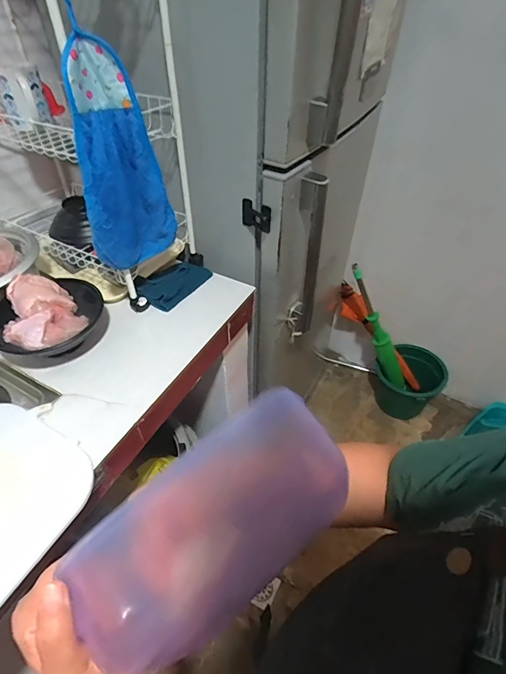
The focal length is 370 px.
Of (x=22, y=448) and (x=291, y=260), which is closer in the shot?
(x=22, y=448)

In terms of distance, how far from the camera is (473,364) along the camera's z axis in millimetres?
1434

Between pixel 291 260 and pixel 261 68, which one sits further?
pixel 291 260

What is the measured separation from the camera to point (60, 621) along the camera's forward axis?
0.193 metres

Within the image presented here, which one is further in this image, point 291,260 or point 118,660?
point 291,260

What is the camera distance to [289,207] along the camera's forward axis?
0.759 meters

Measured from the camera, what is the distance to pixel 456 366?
58.02 inches

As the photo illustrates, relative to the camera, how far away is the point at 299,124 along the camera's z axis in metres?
0.649

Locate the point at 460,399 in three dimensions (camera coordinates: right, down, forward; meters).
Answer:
(0.864, 0.263, 1.568)

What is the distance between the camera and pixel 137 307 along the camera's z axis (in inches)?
29.31

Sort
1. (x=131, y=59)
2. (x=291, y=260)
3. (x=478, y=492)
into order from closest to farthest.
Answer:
(x=478, y=492), (x=131, y=59), (x=291, y=260)

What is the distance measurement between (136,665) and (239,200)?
27.52 inches

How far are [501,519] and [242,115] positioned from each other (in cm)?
65.5

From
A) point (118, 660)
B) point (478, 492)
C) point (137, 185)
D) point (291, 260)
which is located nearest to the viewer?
point (118, 660)

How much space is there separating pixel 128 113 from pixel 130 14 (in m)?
0.228

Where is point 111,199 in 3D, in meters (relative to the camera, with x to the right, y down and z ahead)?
(-0.221, -0.214, 0.587)

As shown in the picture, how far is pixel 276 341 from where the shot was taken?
1.002 metres

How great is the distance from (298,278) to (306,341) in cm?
86.9

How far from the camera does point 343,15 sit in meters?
0.529

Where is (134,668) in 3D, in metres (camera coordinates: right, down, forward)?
(-0.065, 0.181, 0.197)

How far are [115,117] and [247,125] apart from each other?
217 mm

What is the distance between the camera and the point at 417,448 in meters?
0.368

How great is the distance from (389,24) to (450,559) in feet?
2.943
